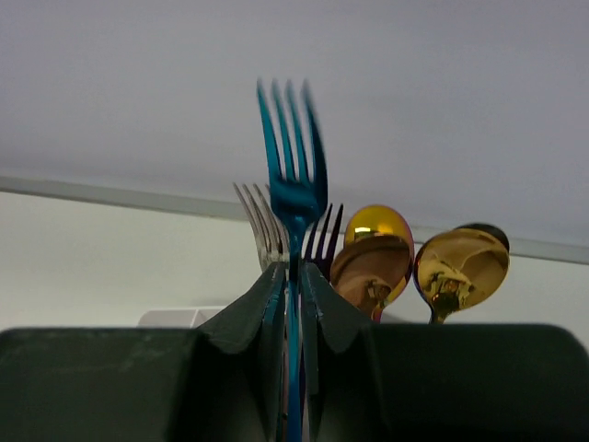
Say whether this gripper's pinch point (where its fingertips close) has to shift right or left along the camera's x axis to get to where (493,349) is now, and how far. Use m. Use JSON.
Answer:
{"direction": "right", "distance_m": 0.018}

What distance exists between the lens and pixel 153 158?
15.47 inches

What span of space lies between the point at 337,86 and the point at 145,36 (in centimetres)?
15.6

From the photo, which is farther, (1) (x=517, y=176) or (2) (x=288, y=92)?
(1) (x=517, y=176)

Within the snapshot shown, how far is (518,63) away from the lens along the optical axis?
25.4cm

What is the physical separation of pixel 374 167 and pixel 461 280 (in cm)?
20.0

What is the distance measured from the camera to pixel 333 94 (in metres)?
0.297

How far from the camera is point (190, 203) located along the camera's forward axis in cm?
42.6

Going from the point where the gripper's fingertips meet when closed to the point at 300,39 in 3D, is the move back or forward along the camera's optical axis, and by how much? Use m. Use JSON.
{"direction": "forward", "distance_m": 0.116}

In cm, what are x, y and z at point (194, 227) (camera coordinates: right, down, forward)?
(-10.7, 0.9, 40.2)

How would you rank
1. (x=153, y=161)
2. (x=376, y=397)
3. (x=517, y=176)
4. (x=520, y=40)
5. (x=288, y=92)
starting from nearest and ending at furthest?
(x=376, y=397) → (x=520, y=40) → (x=288, y=92) → (x=517, y=176) → (x=153, y=161)

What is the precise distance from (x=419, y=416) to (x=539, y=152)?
0.352 meters

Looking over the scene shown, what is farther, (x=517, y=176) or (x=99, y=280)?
(x=99, y=280)

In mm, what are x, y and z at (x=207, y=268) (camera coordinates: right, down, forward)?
(-85, 50, 369)

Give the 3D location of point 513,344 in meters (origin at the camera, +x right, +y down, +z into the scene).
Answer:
(0.020, 0.011, 0.033)

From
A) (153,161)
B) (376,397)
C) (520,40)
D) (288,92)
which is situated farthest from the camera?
(153,161)

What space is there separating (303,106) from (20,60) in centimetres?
25.6

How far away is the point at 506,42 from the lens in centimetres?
24.4

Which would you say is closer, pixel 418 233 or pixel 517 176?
pixel 517 176

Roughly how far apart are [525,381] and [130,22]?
328 mm

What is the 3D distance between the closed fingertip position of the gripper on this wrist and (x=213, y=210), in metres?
0.286

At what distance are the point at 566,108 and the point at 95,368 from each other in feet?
1.136

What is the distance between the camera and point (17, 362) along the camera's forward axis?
0.032 metres

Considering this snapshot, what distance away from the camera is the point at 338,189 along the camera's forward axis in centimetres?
38.6

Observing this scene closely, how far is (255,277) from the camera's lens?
0.362 meters

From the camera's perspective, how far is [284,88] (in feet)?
0.984

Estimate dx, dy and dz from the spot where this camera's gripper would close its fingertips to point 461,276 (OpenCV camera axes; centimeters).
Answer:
(7.9, 0.6, 1.9)
